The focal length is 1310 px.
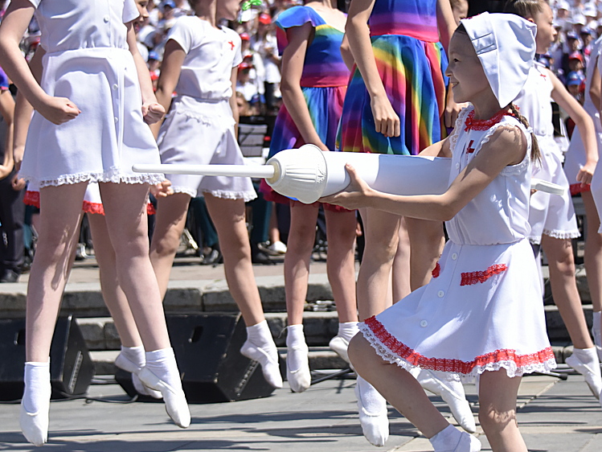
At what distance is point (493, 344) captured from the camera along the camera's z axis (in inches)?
133

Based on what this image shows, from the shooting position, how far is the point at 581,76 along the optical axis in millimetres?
15599

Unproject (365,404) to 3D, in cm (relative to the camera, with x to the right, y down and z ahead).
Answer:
(24, 65, 482)

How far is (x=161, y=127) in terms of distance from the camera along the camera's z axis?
23.4 feet

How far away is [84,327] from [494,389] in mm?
6097

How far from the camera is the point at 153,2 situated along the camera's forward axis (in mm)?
20499

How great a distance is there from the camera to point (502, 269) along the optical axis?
3447 millimetres

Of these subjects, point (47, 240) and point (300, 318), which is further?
point (300, 318)

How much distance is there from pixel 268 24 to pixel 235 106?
32.1 ft

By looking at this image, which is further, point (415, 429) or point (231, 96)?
point (231, 96)

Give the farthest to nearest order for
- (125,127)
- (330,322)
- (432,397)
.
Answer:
(330,322) → (432,397) → (125,127)

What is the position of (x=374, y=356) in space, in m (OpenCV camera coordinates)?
(0.20, 0.35, 3.53)

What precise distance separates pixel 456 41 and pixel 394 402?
100 cm

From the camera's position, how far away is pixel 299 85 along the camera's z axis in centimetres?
589

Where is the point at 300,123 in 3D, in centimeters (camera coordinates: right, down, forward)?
(0, -45, 573)

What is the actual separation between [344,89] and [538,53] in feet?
4.11

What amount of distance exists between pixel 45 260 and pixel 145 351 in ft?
1.72

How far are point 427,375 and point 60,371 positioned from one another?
2.85 m

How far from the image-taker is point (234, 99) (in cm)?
800

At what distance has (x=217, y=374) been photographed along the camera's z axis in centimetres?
706

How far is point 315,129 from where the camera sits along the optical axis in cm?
605

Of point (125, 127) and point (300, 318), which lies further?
point (300, 318)

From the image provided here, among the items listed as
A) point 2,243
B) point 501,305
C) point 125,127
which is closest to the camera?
point 501,305
